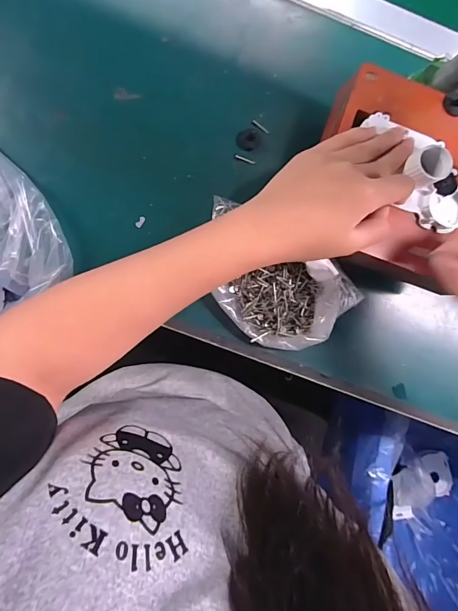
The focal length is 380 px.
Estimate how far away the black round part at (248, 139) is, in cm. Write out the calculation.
Edges: (235, 140), (261, 140)
Physical size ≈ 2.5 cm
Size in the image = 261 - 235 = 26 px
Distance = focal length × physical size / size in the image = 380 × 2.5 / 26 = 36.5 cm
